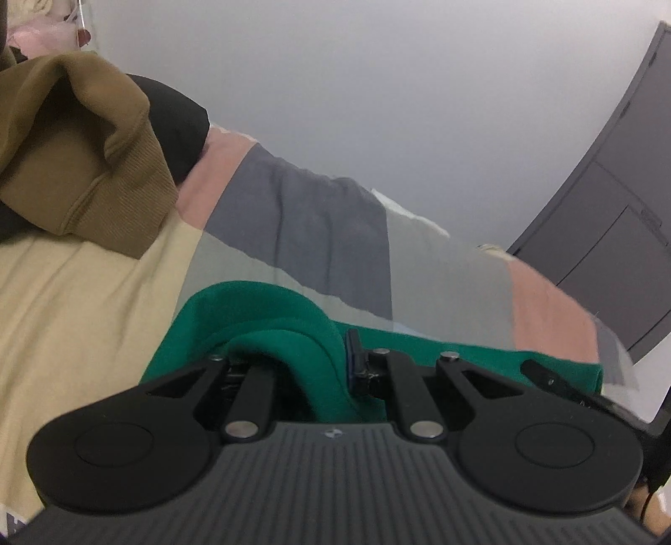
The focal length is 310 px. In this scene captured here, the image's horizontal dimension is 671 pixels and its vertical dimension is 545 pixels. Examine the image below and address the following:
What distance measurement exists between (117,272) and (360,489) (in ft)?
0.619

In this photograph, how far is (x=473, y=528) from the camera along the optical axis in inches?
1.35

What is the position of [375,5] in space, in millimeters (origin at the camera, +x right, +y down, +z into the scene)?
(120, -902, 767)

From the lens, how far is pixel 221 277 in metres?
0.197

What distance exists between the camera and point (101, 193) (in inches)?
6.22

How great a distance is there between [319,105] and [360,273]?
1.016 meters

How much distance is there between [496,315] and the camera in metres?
0.302

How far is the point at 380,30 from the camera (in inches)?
33.07

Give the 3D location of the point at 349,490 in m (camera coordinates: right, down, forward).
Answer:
(0.002, 0.038, 0.045)

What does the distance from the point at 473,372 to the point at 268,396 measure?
0.061 meters

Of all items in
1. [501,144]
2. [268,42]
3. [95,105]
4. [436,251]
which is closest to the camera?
[95,105]

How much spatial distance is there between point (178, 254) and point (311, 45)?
40.79 inches

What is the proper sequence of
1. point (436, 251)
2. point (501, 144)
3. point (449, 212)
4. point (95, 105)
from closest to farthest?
point (95, 105) < point (436, 251) < point (501, 144) < point (449, 212)

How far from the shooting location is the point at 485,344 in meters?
0.272

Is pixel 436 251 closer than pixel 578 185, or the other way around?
pixel 436 251

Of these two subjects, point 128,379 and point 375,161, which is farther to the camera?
point 375,161

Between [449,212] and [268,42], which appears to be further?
[449,212]

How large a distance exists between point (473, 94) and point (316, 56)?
612 mm

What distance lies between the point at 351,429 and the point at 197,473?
0.033 m

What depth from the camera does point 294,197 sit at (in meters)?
0.284

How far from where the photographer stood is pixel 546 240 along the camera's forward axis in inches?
55.25

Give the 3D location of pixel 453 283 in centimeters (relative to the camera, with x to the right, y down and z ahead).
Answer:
(11.5, 1.0, 30.6)

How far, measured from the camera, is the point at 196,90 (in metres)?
0.961
